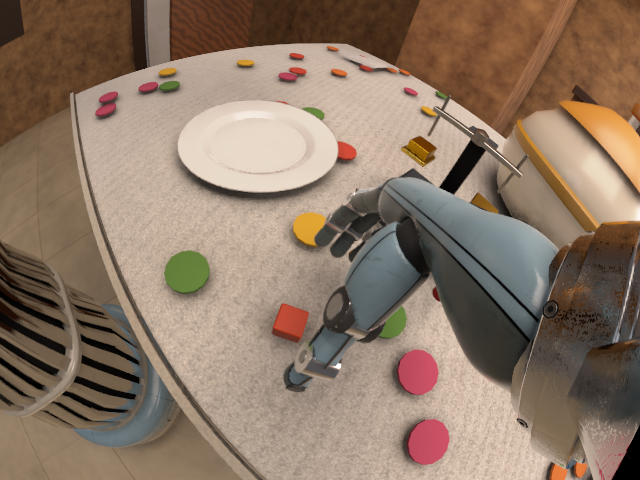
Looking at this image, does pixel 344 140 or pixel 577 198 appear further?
pixel 344 140

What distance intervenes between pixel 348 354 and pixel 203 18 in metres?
1.455

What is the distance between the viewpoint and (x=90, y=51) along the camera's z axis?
137.8 cm

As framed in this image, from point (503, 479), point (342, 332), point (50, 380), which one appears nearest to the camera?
point (342, 332)

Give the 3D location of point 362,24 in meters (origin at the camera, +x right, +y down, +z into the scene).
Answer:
(0.433, -2.196, 2.123)

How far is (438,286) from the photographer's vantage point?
0.078m

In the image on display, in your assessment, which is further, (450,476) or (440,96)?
(440,96)

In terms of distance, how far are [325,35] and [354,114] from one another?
282.1cm

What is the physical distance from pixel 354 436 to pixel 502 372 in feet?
0.710

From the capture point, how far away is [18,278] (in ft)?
0.757

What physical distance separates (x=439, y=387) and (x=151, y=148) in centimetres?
52.4

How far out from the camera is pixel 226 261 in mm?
285

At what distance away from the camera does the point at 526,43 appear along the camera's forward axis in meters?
0.574

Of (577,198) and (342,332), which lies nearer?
(342,332)

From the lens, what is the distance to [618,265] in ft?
0.090

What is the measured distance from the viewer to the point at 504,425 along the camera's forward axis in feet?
0.735

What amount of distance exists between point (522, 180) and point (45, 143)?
2.793 meters

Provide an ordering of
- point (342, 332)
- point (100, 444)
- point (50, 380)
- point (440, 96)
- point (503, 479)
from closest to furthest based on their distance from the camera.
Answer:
1. point (342, 332)
2. point (503, 479)
3. point (50, 380)
4. point (100, 444)
5. point (440, 96)

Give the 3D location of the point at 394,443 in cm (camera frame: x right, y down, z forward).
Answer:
(7.3, 19.8, 20.5)

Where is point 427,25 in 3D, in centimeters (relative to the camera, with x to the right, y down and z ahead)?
(43.8, -87.5, 79.8)

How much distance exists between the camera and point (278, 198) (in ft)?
1.165

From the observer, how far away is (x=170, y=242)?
0.921ft

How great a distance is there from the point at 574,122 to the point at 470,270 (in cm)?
52.3
